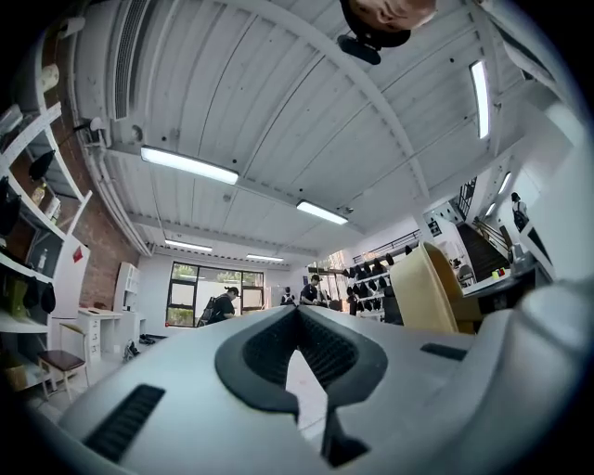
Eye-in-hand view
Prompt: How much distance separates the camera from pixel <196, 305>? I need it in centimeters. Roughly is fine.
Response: 405 centimeters

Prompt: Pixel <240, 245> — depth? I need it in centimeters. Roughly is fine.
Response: 370 centimeters

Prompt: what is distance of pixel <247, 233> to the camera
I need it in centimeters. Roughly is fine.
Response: 355 centimeters

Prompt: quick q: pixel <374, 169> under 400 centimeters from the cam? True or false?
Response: true

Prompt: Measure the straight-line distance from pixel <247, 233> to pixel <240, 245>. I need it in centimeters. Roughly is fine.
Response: 43 centimeters

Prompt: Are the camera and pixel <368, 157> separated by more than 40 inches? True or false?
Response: true

